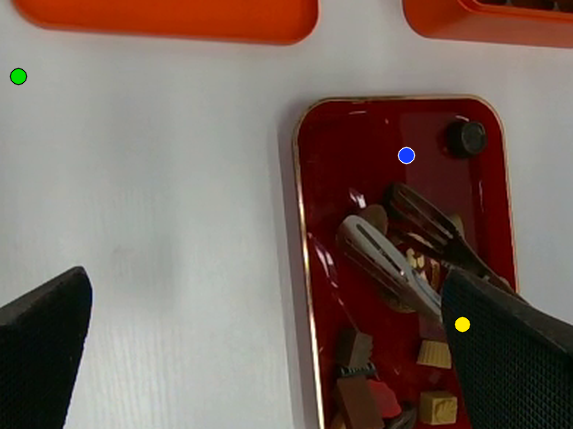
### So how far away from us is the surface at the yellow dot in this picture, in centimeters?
13.6 cm.

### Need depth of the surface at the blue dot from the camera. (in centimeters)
40.4 cm.

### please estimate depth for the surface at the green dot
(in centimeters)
31.1 cm.

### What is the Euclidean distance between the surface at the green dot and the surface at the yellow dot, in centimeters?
27.6 cm.

